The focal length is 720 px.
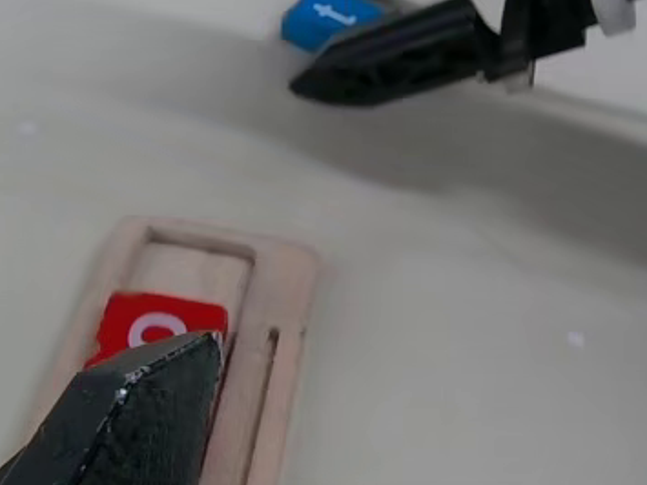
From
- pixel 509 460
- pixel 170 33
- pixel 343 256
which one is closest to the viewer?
pixel 509 460

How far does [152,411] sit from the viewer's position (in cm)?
7.9

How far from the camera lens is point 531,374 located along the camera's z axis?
20.2cm

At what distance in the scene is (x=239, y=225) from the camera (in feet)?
0.72

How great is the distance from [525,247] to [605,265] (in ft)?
0.09

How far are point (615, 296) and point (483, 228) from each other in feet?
0.16

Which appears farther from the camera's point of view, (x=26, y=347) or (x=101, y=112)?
(x=101, y=112)

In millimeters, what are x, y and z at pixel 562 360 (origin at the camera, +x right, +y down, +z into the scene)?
(71, 35, 207)

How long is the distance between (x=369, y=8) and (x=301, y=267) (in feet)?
0.40

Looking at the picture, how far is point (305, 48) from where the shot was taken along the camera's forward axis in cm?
27.3

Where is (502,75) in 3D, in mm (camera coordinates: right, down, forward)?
(57, -53, 229)

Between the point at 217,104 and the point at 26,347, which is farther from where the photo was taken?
the point at 217,104

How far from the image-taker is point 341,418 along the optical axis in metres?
0.18

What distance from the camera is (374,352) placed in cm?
19.9

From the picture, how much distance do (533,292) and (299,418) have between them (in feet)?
0.28

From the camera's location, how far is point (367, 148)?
247 mm

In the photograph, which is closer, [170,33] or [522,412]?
[522,412]

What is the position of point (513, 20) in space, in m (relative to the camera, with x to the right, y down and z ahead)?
(0.059, -0.069, 0.224)

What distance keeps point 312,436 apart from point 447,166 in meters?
0.11

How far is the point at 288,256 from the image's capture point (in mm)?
213

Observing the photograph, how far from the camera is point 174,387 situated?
8.7cm

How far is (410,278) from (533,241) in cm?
4.7

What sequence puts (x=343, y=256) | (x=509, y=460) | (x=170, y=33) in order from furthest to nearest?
(x=170, y=33) → (x=343, y=256) → (x=509, y=460)
